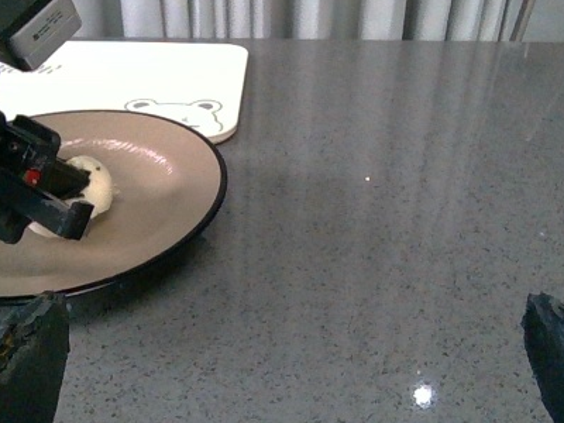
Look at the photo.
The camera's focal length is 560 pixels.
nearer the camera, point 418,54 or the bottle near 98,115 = Not in this picture
